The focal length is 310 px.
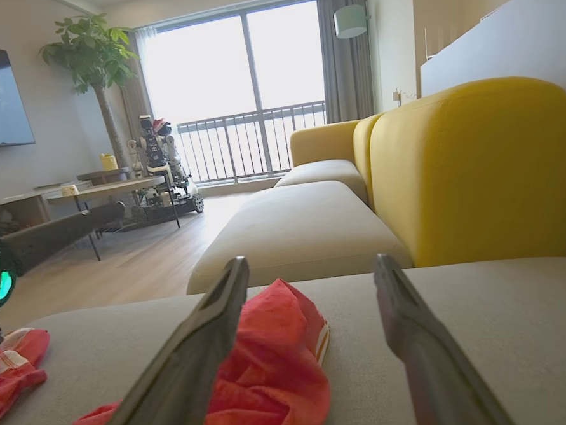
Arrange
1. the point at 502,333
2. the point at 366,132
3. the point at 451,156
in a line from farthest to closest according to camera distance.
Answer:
the point at 366,132 → the point at 451,156 → the point at 502,333

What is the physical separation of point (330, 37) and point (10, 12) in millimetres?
2968

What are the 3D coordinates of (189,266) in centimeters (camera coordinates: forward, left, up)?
(183.8, 53.7, -31.3)

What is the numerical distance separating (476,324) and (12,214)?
3112 mm

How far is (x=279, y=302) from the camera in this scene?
0.275 m

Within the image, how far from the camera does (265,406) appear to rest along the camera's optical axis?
9.03 inches

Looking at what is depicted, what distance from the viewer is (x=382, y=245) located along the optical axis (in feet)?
2.547

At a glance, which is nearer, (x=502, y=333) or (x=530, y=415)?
(x=530, y=415)

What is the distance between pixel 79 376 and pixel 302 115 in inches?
156.03

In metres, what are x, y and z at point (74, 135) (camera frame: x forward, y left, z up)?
(3.293, 2.063, 0.758)

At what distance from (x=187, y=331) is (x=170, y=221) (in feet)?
10.483

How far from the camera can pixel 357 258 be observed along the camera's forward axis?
29.50 inches

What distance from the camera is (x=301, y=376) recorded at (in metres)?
0.251

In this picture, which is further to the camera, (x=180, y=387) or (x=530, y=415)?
(x=530, y=415)

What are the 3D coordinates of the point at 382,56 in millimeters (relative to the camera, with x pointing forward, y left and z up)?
(2821, -886, 1377)

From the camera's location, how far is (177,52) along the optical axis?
13.637 ft

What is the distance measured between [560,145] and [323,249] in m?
0.530

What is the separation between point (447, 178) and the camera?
64.0 cm

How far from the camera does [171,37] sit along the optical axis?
4128 mm

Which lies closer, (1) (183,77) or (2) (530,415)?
(2) (530,415)

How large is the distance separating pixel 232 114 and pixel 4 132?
2.323 m

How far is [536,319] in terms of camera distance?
33.6 cm

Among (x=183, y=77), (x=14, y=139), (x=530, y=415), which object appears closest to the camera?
(x=530, y=415)
